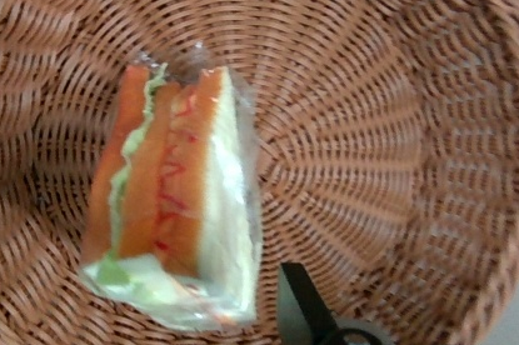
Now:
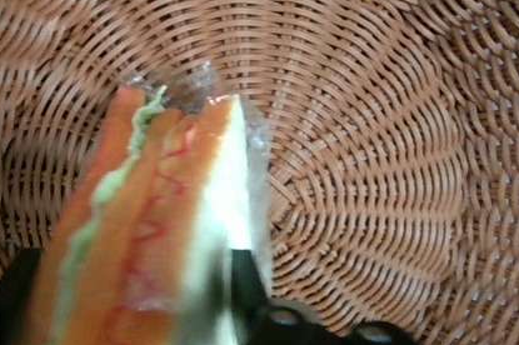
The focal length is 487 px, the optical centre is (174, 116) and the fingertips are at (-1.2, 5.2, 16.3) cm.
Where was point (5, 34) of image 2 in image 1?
[32, 26]
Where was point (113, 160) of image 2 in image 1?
[133, 122]
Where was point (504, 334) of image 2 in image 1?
[457, 261]
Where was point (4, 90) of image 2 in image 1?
[32, 73]
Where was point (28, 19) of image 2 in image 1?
[49, 13]
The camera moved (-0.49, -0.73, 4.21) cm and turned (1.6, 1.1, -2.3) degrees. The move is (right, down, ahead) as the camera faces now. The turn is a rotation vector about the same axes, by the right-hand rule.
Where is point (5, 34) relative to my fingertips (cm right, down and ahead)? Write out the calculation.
Same point in image 1: (32, 26)
Lens distortion: small
With the camera's turn undone = (32, 26) rotated by (-1.6, -1.1, 2.3) degrees = (26, 34)
Parallax in x = 26 − 5 = 21 px
Pixels from centre = 26 − 174 = -148 px
Depth = (focal length × move right − pixels from centre × move ahead) ÷ parallax = (487 × (-0.49) − (-148) × 4.21) ÷ 21 = (-238.63 − (-623.08)) ÷ 21 = 384.45 ÷ 21 = 18.3 cm
Right of the camera = (x − centre x) × depth ÷ focal length = (5 − 174) × 18.3 ÷ 487 = -6.4 cm
Down from the camera = (y − centre y) × depth ÷ focal length = (34 − 116) × 18.3 ÷ 487 = -3.1 cm
Offset = (right, down, depth) − fingertips = (-6.4, -3.1, 18.3) − (-1.2, 5.2, 16.3) = (-5.2, -8.3, 2.0) cm
Between the fingers? no
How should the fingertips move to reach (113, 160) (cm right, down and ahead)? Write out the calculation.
Same point in image 1: (133, 122)
Lens distortion: small
With the camera's turn undone = (133, 122) rotated by (-1.6, -1.1, 2.3) degrees = (123, 134)
Parallax in y = 134 − 160 = -26 px
Pixels from centre = 134 − 116 = 18 px
Depth = (focal length × move down − pixels from centre × move ahead) ÷ parallax = (487 × (-0.73) − 18 × 4.21) ÷ (-26) = (-355.51 − 75.78) ÷ (-26) = -431.29 ÷ (-26) = 16.6 cm
Right of the camera = (x − centre x) × depth ÷ focal length = (113 − 174) × 16.6 ÷ 487 = -2.1 cm
Down from the camera = (y − centre y) × depth ÷ focal length = (160 − 116) × 16.6 ÷ 487 = 1.5 cm
Offset = (right, down, depth) − fingertips = (-2.1, 1.5, 16.6) − (-1.2, 5.2, 16.3) = (-0.9, -3.7, 0.3) cm
Between the fingers? no
